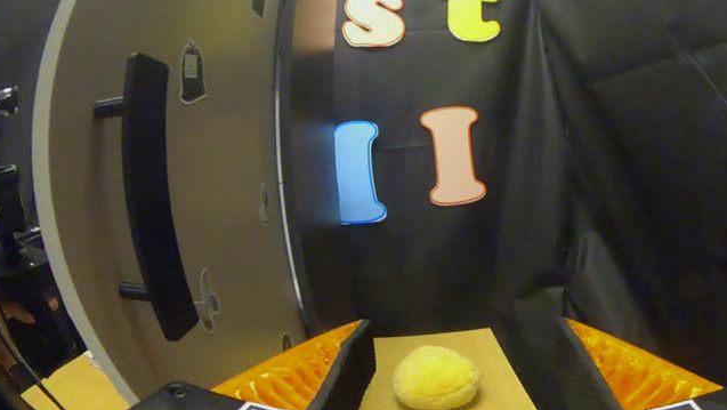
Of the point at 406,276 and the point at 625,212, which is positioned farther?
the point at 406,276

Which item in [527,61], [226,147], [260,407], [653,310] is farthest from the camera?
[527,61]

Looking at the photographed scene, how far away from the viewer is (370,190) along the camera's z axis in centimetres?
94.6

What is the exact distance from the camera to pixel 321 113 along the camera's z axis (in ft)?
2.220

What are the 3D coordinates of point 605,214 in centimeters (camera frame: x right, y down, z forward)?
(58.7, 3.8, 74.7)

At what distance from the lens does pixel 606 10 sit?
1.876 ft

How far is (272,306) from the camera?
1.320 ft

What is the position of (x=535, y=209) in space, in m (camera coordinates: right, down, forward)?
(0.496, 0.022, 0.966)

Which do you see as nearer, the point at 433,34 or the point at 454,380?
the point at 454,380

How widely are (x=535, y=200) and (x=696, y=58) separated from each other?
67.1 cm

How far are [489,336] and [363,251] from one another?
0.425 m

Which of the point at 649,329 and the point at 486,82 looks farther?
the point at 486,82

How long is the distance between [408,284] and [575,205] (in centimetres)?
55.6

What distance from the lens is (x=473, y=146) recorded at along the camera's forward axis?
99.7cm

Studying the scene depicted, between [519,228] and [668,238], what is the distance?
496mm

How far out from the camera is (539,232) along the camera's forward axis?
37.93 inches

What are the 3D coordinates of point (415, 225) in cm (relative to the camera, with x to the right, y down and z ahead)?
(14.6, 6.6, 101.1)

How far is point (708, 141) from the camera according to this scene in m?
0.361

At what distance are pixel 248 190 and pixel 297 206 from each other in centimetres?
11.5

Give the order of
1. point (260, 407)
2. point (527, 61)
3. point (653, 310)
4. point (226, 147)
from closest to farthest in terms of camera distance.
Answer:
point (260, 407)
point (226, 147)
point (653, 310)
point (527, 61)

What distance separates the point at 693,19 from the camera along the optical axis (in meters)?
0.323

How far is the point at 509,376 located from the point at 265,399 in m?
0.702

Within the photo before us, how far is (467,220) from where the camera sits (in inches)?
39.65
